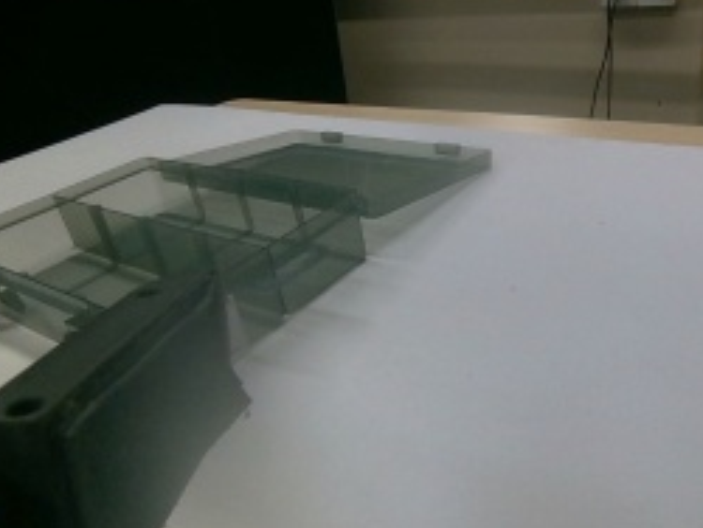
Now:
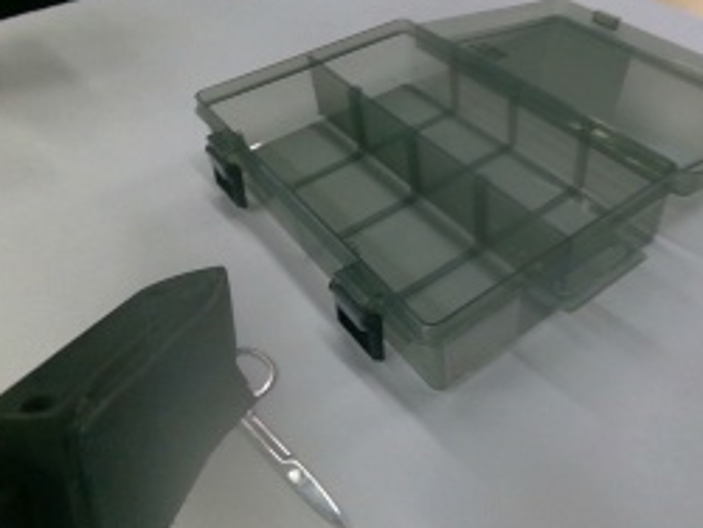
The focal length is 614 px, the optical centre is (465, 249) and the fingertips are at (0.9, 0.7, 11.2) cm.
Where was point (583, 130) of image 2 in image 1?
[292, 194]
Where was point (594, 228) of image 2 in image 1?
[288, 241]
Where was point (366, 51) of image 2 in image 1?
[113, 188]
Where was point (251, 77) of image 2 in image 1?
out of view
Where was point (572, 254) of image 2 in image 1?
[273, 263]
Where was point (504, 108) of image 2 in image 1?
[237, 203]
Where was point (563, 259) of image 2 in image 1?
[264, 265]
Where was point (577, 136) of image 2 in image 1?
[290, 201]
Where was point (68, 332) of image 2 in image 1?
out of view
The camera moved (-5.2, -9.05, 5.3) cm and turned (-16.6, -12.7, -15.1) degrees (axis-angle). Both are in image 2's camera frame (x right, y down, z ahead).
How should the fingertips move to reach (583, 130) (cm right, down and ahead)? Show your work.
In image 1: (292, 194)
Lens distortion: small
Without the rotation = (292, 194) rotated by (16.6, 12.7, 15.1) degrees = (469, -17)
Shift in y = -17 - 130 = -147 px
Pixels from centre = -17 - 249 = -266 px
Depth = (focal length × move down - pixels from centre × move ahead) / shift = (614 × (-9.05) - (-266) × 5.3) / (-147) = (-5556.7 - (-1409.8)) / (-147) = -4146.9 / (-147) = 28.2 cm
Right of the camera = (x - centre x) × depth / focal length = (583 - 465) × 28.2 / 614 = 5.4 cm
Down from the camera = (y - centre y) × depth / focal length = (130 - 249) × 28.2 / 614 = -5.5 cm
Offset = (right, down, depth) - fingertips = (5.4, -5.5, 28.2) - (0.9, 0.7, 11.2) = (4.5, -6.2, 17.0) cm
Between the fingers? no
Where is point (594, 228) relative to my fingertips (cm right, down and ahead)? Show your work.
In image 1: (288, 241)
Lens distortion: small
Without the rotation = (288, 241) rotated by (16.6, 12.7, 15.1) degrees = (455, 33)
Shift in y = 33 - 228 = -195 px
Pixels from centre = 33 - 249 = -216 px
Depth = (focal length × move down - pixels from centre × move ahead) / shift = (614 × (-9.05) - (-216) × 5.3) / (-195) = (-5556.7 - (-1144.8)) / (-195) = -4411.9 / (-195) = 22.6 cm
Right of the camera = (x - centre x) × depth / focal length = (594 - 465) × 22.6 / 614 = 4.7 cm
Down from the camera = (y - centre y) × depth / focal length = (228 - 249) × 22.6 / 614 = -0.8 cm
Offset = (right, down, depth) - fingertips = (4.7, -0.8, 22.6) - (0.9, 0.7, 11.2) = (3.8, -1.5, 11.4) cm
Between the fingers? no
